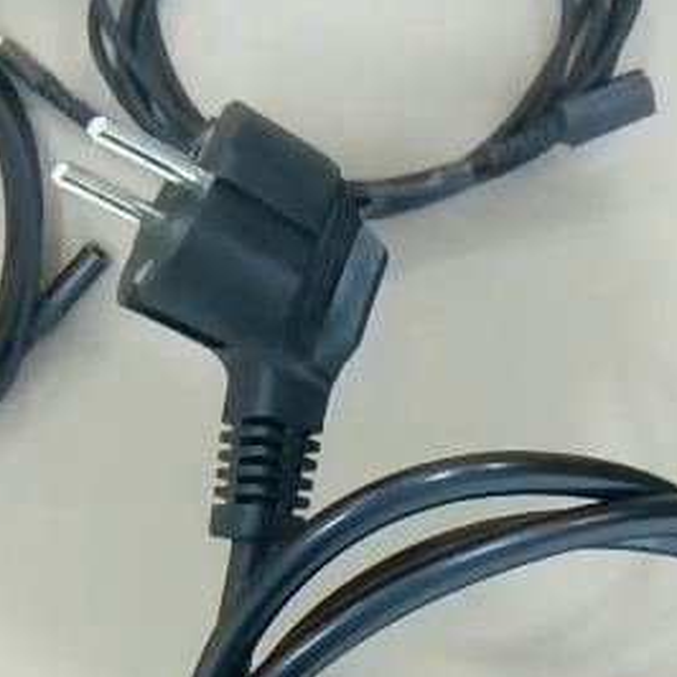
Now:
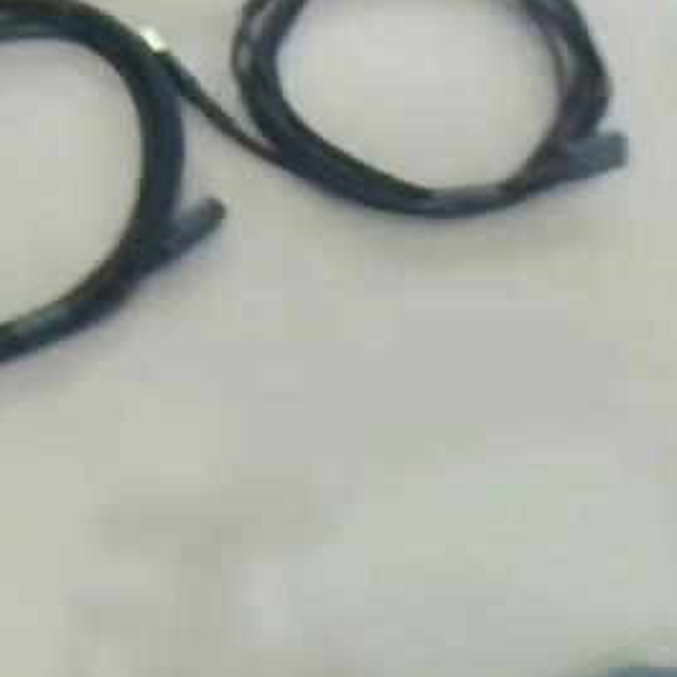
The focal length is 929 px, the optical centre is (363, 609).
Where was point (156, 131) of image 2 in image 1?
[11, 163]
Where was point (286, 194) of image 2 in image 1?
hidden
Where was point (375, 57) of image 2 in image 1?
out of view
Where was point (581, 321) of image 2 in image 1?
[581, 321]
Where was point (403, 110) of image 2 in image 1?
[333, 56]
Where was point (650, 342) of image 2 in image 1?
[673, 336]
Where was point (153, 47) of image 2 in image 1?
out of view
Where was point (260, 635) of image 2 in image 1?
out of view
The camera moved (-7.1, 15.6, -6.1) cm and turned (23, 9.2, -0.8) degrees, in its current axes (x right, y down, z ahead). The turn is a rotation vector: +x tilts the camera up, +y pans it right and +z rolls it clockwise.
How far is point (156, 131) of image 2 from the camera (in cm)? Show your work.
In image 1: (11, 163)
Lens distortion: too large to triangulate
Estimated depth ~ 33.1 cm
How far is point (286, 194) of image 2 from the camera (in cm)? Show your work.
In image 1: hidden, so can't triangulate
Estimated depth ~ 35.3 cm
